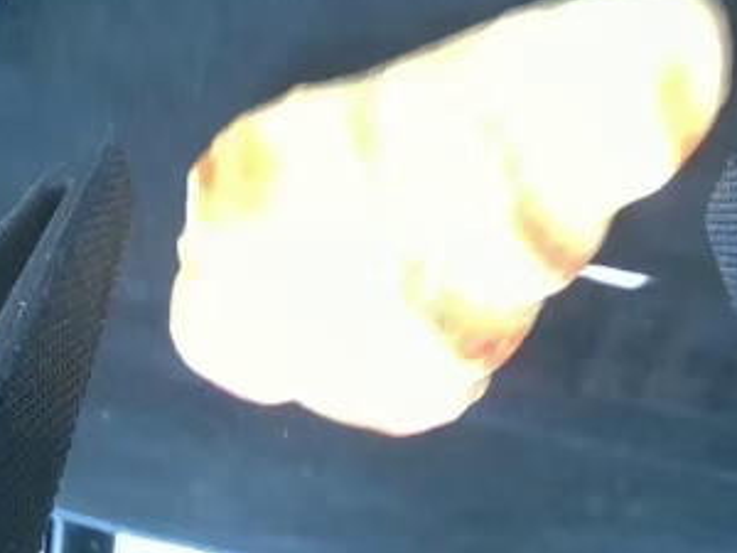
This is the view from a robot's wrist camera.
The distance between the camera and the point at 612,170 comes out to 143 millimetres.
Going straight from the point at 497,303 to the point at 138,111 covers 95 millimetres.
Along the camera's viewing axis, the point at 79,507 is 332 millimetres out.
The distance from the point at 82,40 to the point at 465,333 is 107 millimetres.
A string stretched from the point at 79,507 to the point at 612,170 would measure 274 millimetres.
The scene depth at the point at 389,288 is 161 millimetres.
